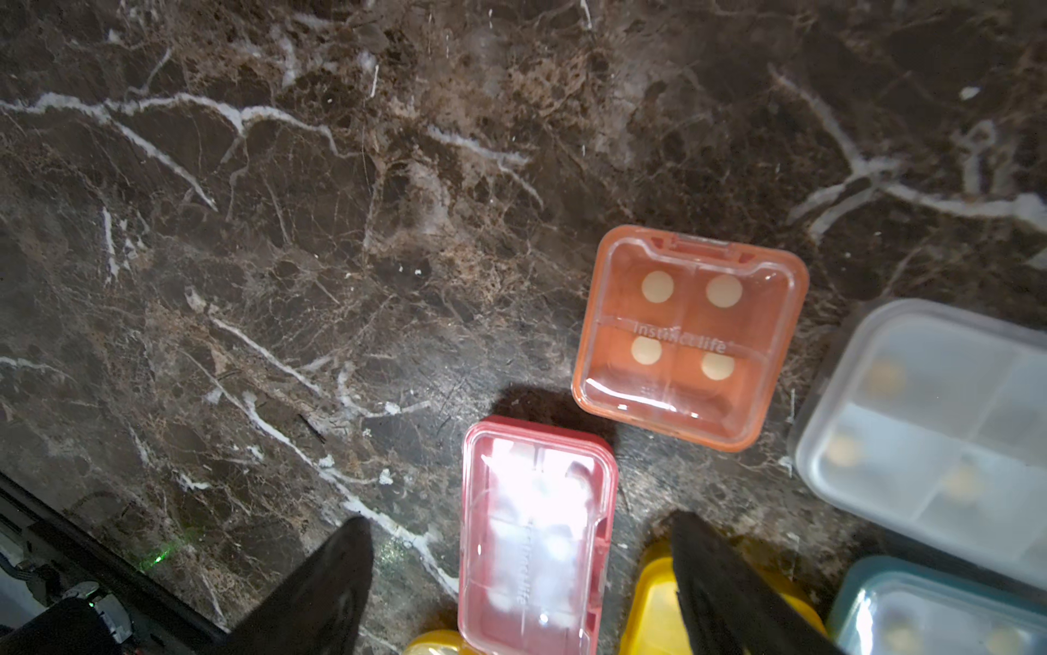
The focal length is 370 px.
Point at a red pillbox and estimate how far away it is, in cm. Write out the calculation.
Position in the image: (535, 533)
Edges: (460, 534), (611, 538)
Size in pixels = √((611 − 460)² + (538 − 534)²) = 151 px
True size ≈ 6.7 cm
Distance from the camera = focal length × true size ÷ size in pixels = 370 × 6.7 ÷ 151 = 16.4 cm
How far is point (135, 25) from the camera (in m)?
0.191
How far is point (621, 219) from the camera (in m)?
0.148
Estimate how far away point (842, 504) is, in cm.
13.0
